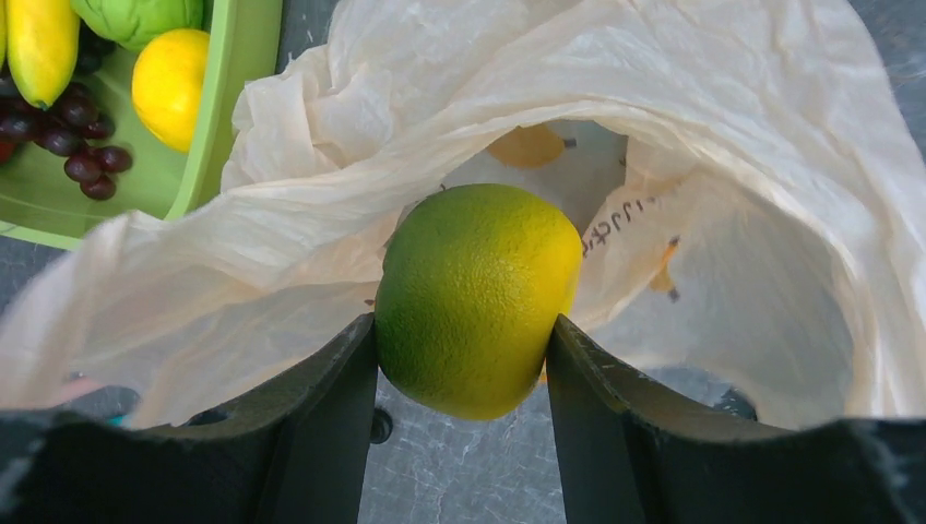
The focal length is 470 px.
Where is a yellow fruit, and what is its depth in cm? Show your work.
Position in the image: (484, 251)
Edge pixels: (423, 403), (517, 189)
Size in pixels = √((517 - 423)² + (403 - 189)²) = 234 px
Actual size ≈ 6.7 cm
Depth = focal length × actual size / size in pixels = 470 × 6.7 / 234 = 13.5 cm
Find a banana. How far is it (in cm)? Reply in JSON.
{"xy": [52, 38], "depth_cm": 28.1}
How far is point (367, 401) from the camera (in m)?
0.121
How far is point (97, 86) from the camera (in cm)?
35.4
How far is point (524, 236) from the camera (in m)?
0.130
